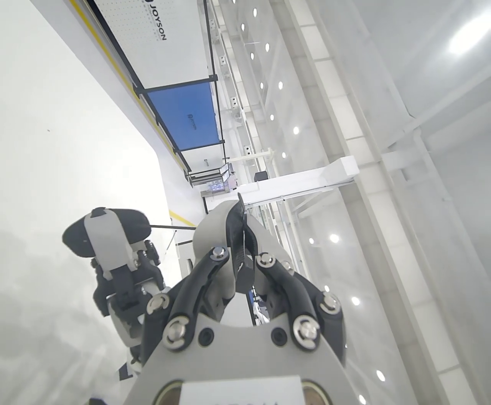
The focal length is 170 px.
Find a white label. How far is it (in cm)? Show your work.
Pixel: (271, 390)
Opposite edges: (181, 390), (302, 390)
Span in the image = 302 - 181 = 121 px
Physical span ~ 3.4 cm
Distance from the camera = focal length * physical span / span in the image = 170 * 3.4 / 121 = 4.8 cm
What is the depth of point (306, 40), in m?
3.055
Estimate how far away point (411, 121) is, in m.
2.102
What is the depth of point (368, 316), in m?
3.025
